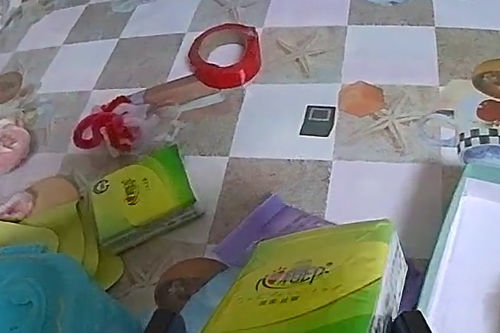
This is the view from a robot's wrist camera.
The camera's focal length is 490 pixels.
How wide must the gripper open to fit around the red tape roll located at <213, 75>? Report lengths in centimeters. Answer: Maybe 5.2cm.
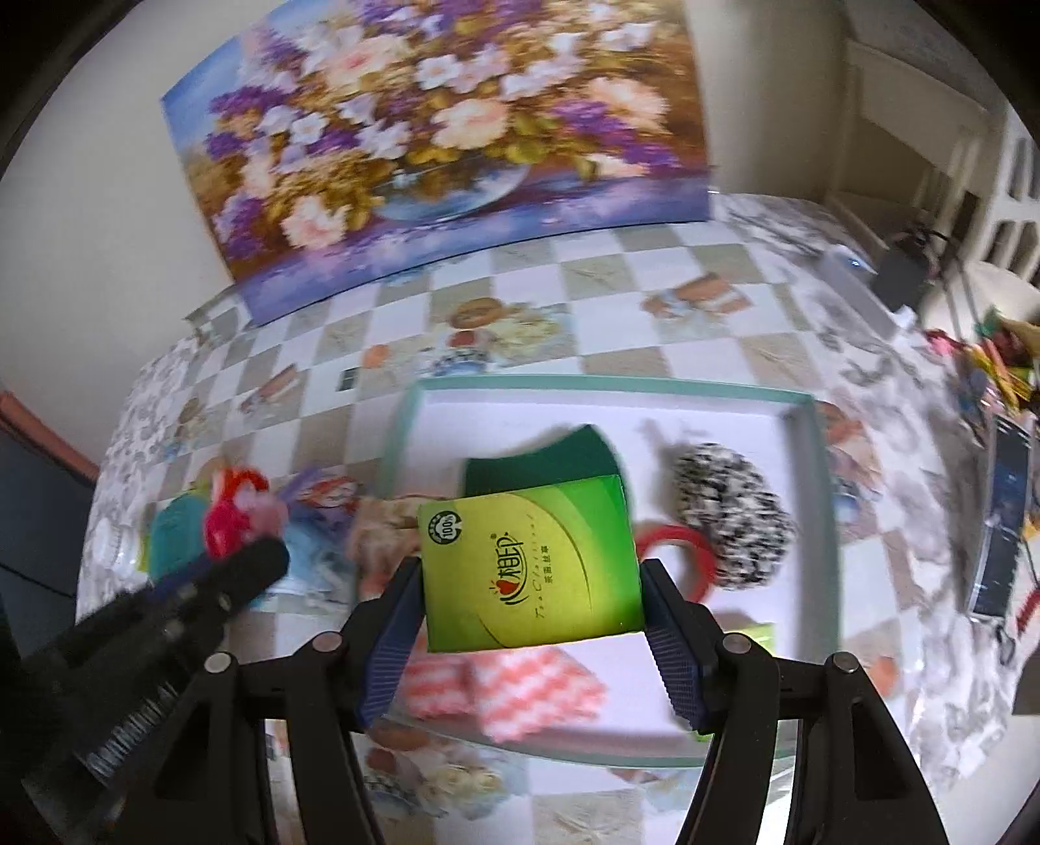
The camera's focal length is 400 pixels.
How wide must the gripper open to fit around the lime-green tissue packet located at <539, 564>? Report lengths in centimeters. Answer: Maybe 6.0cm.
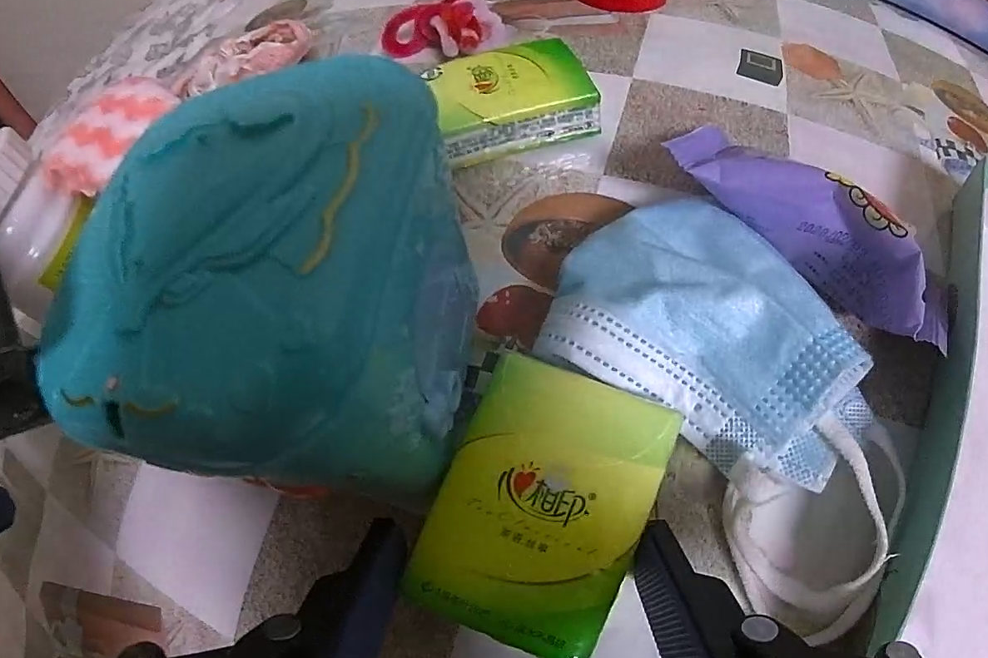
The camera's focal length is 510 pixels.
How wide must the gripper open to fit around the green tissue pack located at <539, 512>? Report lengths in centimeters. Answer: Maybe 4.4cm.
